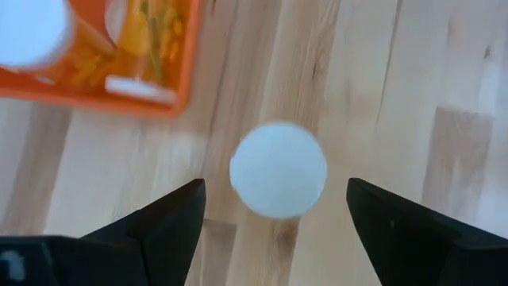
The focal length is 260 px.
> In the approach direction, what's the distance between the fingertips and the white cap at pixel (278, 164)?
1.3 centimeters.
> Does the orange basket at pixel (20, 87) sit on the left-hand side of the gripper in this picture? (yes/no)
Yes.
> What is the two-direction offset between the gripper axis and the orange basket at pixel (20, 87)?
12.6 centimeters left, 3.9 centimeters up.
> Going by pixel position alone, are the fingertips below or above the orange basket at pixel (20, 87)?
Below.
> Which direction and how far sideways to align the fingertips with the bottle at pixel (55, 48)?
10.2 centimeters left.
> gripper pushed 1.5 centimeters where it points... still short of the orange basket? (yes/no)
Yes.
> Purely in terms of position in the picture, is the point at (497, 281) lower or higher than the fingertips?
Lower.
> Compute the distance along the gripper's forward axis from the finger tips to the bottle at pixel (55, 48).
2.8 centimeters.
